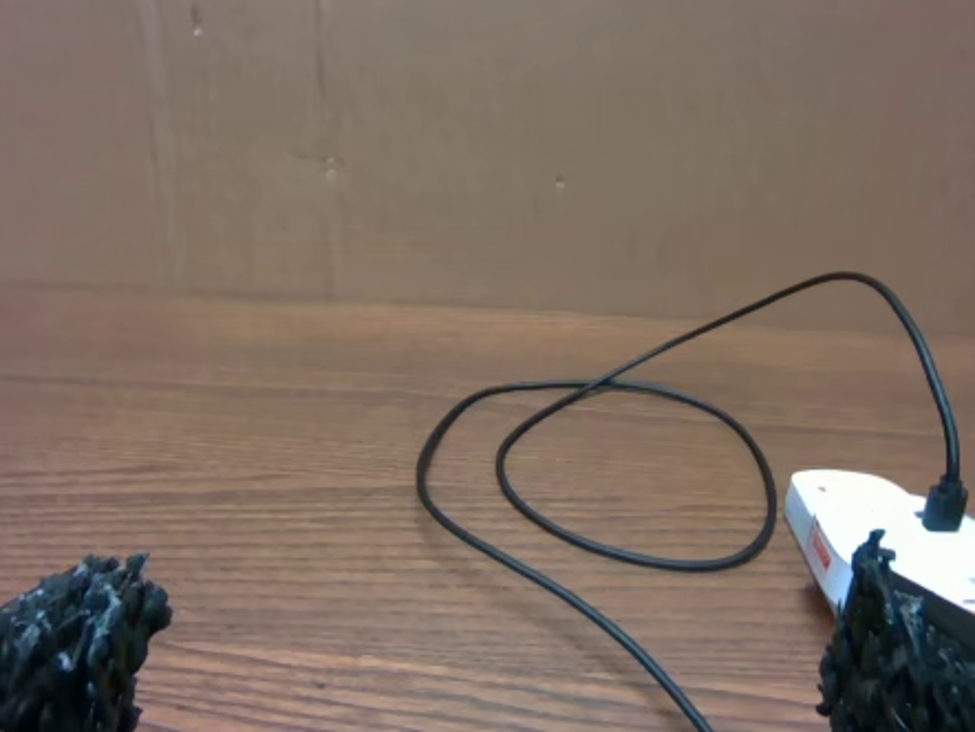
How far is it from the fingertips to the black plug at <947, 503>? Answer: I estimate 0.274 m.
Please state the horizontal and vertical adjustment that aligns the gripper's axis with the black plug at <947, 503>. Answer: You'd move 0.185 m to the right and 0.113 m down.
